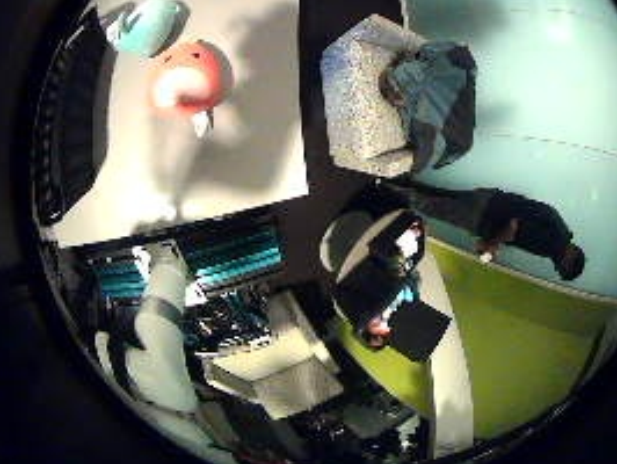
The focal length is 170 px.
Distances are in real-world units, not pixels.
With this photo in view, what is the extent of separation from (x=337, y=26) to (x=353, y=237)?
1.854 meters

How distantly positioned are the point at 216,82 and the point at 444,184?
201.6 centimetres

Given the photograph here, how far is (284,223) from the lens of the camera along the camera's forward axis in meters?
1.285

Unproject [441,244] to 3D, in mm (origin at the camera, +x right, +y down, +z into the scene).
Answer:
(1390, 228, 1563)

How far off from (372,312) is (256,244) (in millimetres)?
579

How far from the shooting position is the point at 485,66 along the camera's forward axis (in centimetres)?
46.7

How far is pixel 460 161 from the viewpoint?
45.83 inches

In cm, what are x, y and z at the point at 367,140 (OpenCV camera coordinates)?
(29.3, -45.6, 75.8)

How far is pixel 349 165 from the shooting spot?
3.249 ft

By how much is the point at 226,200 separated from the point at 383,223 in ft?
3.010

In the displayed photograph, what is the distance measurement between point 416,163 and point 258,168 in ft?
2.707

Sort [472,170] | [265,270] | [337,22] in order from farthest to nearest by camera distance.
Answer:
1. [472,170]
2. [337,22]
3. [265,270]

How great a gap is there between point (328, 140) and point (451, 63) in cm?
95.9

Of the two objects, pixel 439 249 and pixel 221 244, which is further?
pixel 439 249

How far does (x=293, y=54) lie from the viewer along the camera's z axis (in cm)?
24.1

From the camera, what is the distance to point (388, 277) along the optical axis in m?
0.836

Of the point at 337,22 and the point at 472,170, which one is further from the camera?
the point at 472,170

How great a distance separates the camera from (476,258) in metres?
1.222

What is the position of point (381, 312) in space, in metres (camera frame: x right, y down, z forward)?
(0.304, 0.378, 0.741)

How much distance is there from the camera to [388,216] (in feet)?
3.320

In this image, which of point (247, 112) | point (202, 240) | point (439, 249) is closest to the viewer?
point (247, 112)

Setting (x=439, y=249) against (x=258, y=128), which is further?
(x=439, y=249)

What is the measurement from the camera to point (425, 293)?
136.2 centimetres
